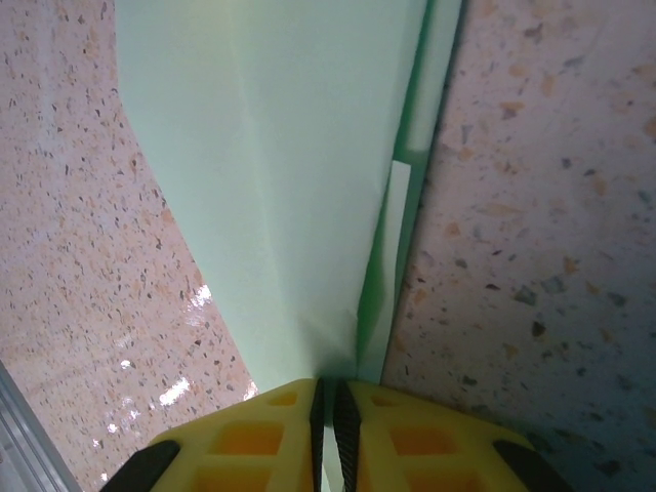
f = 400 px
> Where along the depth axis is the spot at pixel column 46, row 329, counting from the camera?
The depth is 20.3 centimetres.
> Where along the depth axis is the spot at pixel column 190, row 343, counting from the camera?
The depth is 12.6 centimetres.
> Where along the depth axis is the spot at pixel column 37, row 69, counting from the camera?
The depth is 14.5 centimetres.
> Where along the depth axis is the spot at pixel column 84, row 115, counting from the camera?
The depth is 13.3 centimetres.
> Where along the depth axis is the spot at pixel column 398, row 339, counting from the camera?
The depth is 8.1 centimetres.
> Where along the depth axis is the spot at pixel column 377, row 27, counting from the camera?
The depth is 6.6 centimetres.
